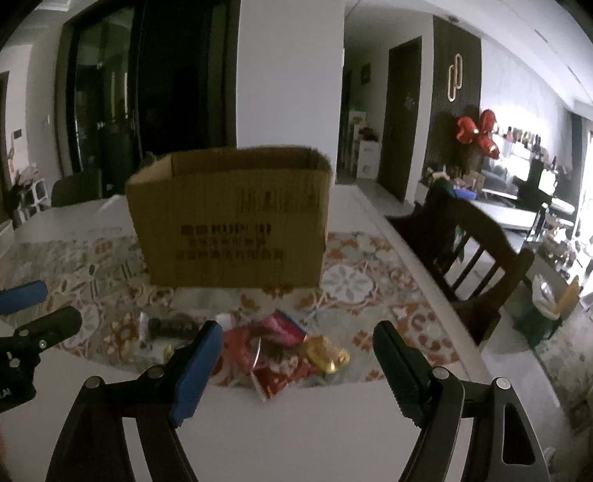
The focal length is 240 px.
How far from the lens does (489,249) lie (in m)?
0.372

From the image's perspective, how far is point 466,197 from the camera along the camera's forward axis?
191.1 cm

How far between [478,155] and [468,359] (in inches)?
102.13

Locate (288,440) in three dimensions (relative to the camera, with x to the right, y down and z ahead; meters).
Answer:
(-0.007, 0.155, 0.142)

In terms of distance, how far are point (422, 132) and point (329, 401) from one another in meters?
2.639

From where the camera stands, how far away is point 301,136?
4.358ft

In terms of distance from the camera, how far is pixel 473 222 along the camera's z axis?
42.9 centimetres

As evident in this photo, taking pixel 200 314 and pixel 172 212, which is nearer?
pixel 172 212

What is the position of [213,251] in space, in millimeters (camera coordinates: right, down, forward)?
(-95, 11, 267)

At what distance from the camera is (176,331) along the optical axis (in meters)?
0.219

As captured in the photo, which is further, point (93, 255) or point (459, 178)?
point (459, 178)

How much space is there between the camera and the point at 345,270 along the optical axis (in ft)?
1.118

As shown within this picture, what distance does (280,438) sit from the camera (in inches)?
5.64

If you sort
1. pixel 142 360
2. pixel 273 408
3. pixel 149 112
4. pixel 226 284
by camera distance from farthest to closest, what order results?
1. pixel 149 112
2. pixel 226 284
3. pixel 142 360
4. pixel 273 408

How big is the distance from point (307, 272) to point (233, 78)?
1.314 m

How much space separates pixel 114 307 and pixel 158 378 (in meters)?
0.278

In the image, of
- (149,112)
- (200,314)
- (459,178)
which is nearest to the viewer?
(200,314)

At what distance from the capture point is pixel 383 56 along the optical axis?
2.665 meters

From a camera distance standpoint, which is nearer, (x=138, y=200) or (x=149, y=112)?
(x=138, y=200)

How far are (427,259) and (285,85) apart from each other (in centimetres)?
117.0

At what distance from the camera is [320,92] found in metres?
1.199

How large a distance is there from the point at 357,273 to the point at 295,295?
98 millimetres

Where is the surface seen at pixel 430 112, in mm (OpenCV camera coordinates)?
(1313, -1300, 1886)
